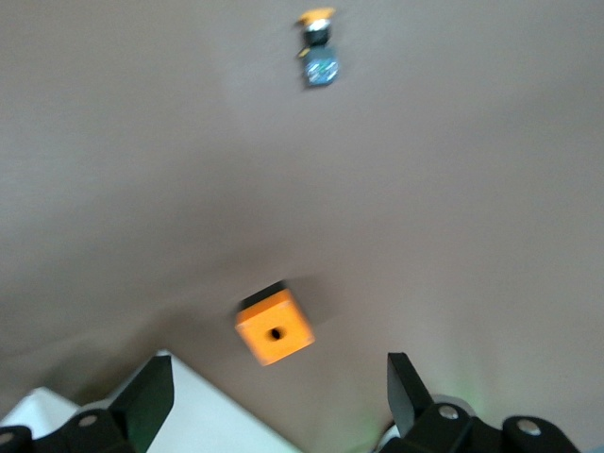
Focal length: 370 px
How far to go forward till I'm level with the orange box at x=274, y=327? 33.7 cm.
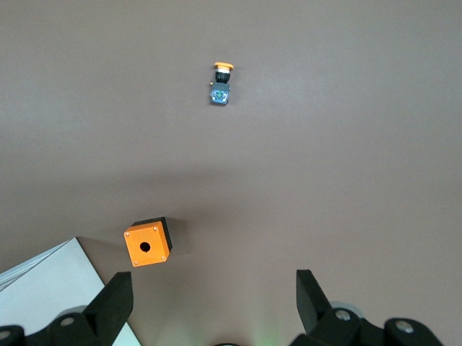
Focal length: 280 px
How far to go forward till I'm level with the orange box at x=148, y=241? 39.6 cm.
